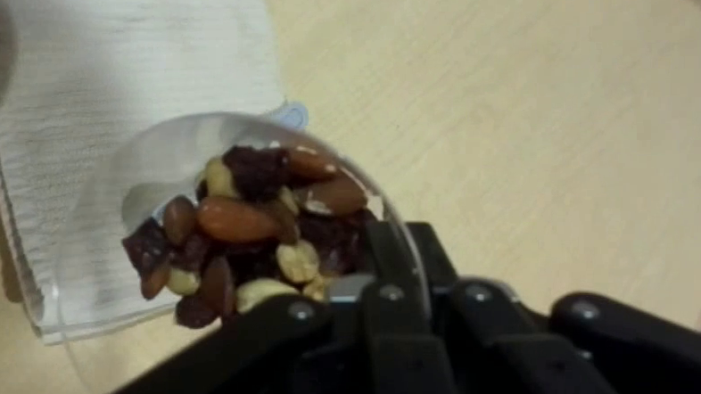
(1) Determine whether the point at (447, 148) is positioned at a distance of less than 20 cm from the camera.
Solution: No.
